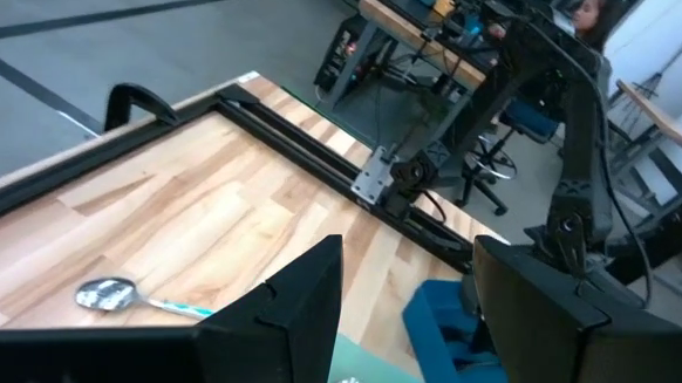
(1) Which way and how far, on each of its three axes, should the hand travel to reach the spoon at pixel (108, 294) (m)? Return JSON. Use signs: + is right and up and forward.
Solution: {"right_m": -0.281, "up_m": -0.178, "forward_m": 0.223}
